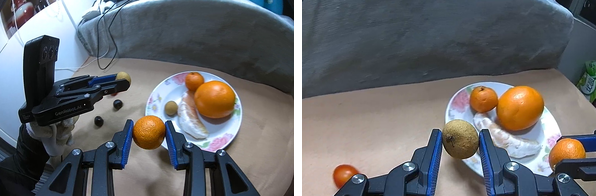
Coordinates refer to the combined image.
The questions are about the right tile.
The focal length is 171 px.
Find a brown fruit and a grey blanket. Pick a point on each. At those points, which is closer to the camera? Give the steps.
Brown fruit: at (460, 138), depth ~ 11.1 cm
Grey blanket: at (408, 22), depth ~ 21.0 cm
Comparison: 11.1 < 21.0
Answer: brown fruit
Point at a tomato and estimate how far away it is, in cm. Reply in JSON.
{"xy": [344, 175], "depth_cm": 12.5}
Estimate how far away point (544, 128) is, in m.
0.247
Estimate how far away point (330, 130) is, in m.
0.177
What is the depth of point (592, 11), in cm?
133.4
